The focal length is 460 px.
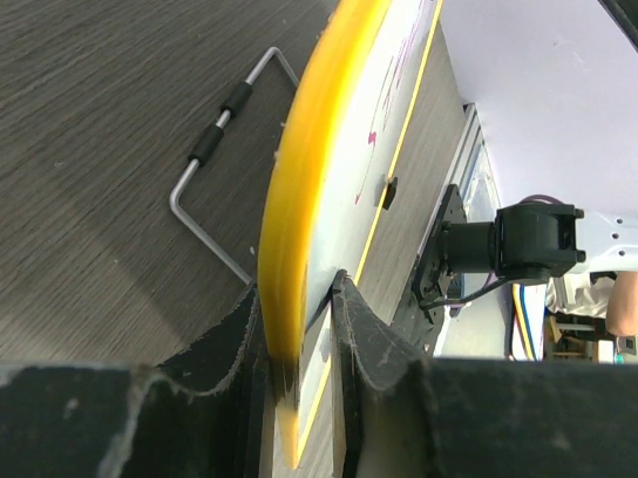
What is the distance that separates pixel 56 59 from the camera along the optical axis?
0.193 m

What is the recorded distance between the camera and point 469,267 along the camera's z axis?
551mm

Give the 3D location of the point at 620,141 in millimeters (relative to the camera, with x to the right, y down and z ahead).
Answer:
(462, -150, 702)

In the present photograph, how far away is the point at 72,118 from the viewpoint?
0.197 metres

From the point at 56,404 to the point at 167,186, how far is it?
220 mm

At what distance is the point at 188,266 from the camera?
249 mm

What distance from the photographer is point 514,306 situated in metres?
0.903

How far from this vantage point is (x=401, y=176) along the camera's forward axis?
0.498 metres

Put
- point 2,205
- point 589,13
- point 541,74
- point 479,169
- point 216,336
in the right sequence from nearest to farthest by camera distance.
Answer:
point 216,336 < point 2,205 < point 589,13 < point 541,74 < point 479,169

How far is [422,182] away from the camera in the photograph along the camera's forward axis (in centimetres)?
55.2

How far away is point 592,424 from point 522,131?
811mm

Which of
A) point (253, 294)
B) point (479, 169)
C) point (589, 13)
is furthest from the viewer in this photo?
point (479, 169)

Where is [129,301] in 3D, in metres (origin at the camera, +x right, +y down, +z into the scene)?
(-0.091, 0.030, 0.219)

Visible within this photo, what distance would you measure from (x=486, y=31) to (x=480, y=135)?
0.571 feet

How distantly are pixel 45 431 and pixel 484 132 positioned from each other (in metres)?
0.831

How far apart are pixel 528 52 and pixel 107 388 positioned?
75.4cm

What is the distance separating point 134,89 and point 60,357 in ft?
0.425

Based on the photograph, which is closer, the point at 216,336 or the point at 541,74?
the point at 216,336

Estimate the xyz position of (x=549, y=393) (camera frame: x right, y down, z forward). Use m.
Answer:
(0.017, 0.011, 0.033)

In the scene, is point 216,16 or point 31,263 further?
point 216,16

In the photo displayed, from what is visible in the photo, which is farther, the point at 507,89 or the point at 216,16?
the point at 507,89

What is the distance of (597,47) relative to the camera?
2.031 feet

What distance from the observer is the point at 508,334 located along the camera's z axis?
86.9 cm
